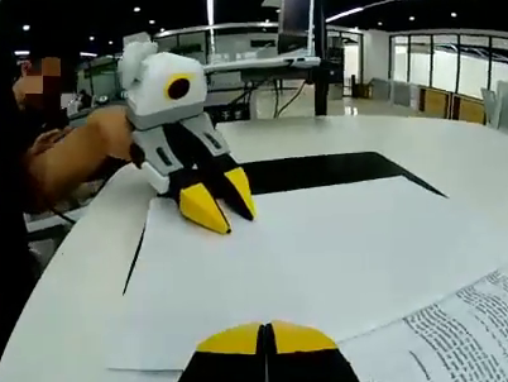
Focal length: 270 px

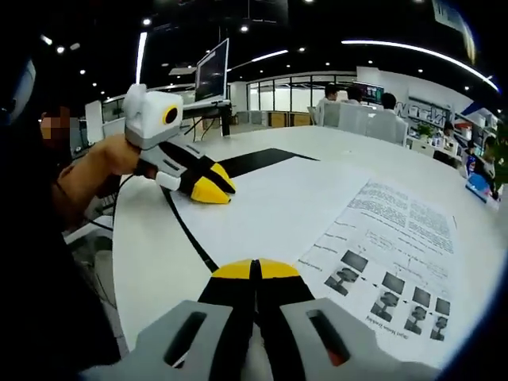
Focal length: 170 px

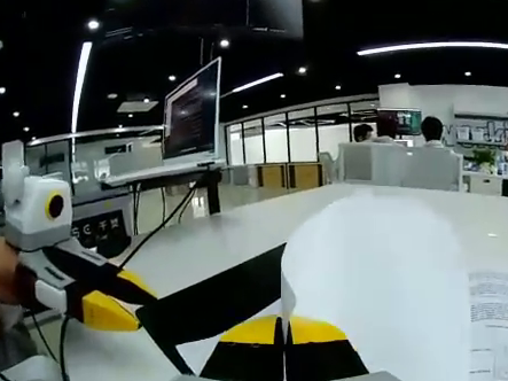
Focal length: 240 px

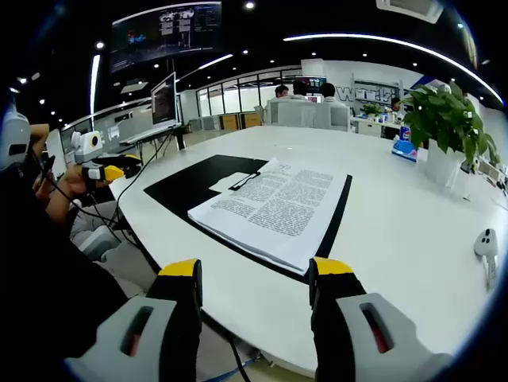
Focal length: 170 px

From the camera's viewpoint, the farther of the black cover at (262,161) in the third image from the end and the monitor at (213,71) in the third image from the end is the monitor.
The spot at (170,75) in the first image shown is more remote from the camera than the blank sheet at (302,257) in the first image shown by 3.3cm.
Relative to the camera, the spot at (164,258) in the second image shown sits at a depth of 13.0cm.
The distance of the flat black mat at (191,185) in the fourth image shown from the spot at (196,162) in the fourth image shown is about 20.2cm.
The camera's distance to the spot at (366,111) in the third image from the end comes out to 92.4cm.
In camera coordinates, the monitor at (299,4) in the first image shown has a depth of 49.4cm.
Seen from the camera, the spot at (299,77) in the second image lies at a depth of 473.9cm.
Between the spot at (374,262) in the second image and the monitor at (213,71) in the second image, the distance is 71.3cm.
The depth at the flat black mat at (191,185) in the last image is 41.5cm.
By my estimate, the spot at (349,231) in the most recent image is 21.6cm from the camera.
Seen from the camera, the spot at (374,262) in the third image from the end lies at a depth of 9.9cm.
